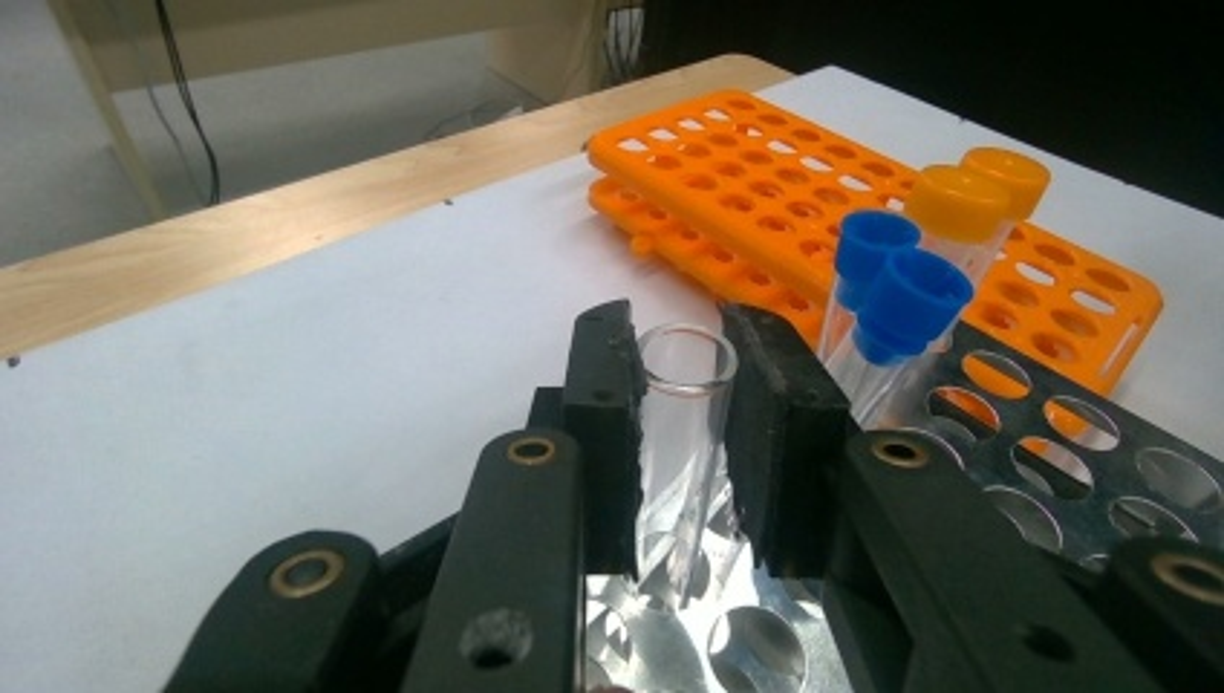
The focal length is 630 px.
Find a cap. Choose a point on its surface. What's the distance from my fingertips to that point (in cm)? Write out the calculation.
Where the fingertips would meet: at (667, 357), depth ≈ 11.2 cm
Cap: at (956, 203), depth ≈ 14.0 cm
Forward = object depth - fingertip depth = 14.0 - 11.2 = 2.8 cm
Right of the fingertips ≈ 6.8 cm
Down from the fingertips ≈ -3.4 cm
Distance = √(forward² + right² + down²) = √(2.8² + 6.8² + (-3.4)²) = 8.1 cm
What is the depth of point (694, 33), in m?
1.35
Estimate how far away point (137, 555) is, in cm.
19.4
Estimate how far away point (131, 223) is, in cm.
136.2
